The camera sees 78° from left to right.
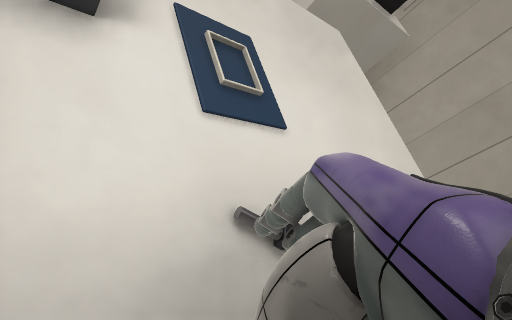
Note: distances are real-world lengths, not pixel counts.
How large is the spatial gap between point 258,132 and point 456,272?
0.975 ft

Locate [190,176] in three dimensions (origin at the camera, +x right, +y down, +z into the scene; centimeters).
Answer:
(-5.3, 1.3, 25.5)

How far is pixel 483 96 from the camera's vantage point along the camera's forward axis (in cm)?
205.9

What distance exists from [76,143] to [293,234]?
15.2cm

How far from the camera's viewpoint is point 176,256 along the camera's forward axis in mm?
212

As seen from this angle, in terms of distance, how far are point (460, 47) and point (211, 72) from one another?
2.447 metres

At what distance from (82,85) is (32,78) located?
0.101 feet

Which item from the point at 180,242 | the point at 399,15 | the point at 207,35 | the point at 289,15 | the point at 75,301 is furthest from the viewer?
the point at 399,15

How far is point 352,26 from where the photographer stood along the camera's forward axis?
129.6 centimetres

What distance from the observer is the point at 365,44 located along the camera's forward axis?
1421mm

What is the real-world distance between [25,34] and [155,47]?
0.358ft

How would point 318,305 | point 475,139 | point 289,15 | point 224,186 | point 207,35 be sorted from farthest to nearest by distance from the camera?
point 475,139, point 289,15, point 207,35, point 224,186, point 318,305

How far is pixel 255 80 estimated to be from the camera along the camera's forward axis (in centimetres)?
38.3

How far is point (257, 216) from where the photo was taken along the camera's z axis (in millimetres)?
261

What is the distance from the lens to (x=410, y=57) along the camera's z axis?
242.7 centimetres

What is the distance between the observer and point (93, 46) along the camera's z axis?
0.261 metres

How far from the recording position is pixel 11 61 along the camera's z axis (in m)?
0.209

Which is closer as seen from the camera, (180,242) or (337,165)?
(337,165)

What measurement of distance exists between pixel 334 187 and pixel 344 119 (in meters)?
0.439

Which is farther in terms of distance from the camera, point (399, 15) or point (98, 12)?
point (399, 15)

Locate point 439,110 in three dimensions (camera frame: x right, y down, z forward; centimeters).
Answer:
(130.5, -35.2, 224.6)

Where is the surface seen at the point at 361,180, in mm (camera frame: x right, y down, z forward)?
(32, 6, 96)

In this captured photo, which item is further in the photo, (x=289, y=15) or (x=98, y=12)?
(x=289, y=15)
